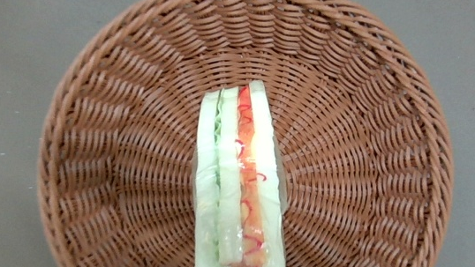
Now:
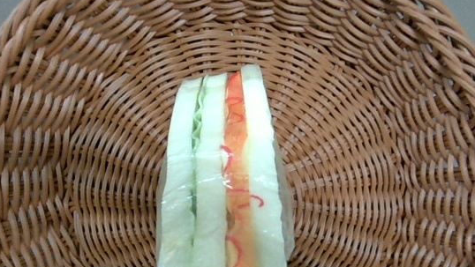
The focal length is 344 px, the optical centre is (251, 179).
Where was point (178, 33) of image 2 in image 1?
[201, 56]
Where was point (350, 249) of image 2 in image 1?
[334, 222]
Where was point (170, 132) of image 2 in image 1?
[198, 131]
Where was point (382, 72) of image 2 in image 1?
[356, 84]
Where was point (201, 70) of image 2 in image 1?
[219, 85]
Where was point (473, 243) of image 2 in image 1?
[424, 213]
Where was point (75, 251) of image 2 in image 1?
[120, 225]
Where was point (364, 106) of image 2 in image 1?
[343, 110]
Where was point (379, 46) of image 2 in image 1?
[352, 65]
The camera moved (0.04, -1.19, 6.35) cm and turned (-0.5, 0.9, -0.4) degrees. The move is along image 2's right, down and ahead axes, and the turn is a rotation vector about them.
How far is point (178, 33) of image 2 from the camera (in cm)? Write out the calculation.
Match in image 1: (201, 56)
Lens distortion: small
Corrected for the turn = (201, 56) rotated by (0.5, -0.9, 0.4) degrees = (196, 52)
Disparity in y = 52 - 33 = 19 px
Pixels from centre = 52 - 179 = -127 px
Depth = (focal length * move down - pixels from centre * move ahead) / disparity = (344 * (-1.19) - (-127) * 6.35) / 19 = (-409.36 - (-806.45)) / 19 = 397.09 / 19 = 20.9 cm
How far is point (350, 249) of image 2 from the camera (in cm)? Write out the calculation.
Match in image 1: (334, 222)
Lens distortion: small
Corrected for the turn = (334, 222) rotated by (0.5, -0.9, 0.4) degrees = (328, 219)
Disparity in y = 219 - 249 = -30 px
Pixels from centre = 219 - 179 = 40 px
Depth = (focal length * move down - pixels from centre * move ahead) / disparity = (344 * (-1.19) - 40 * 6.35) / (-30) = (-409.36 - 254) / (-30) = -663.36 / (-30) = 22.1 cm
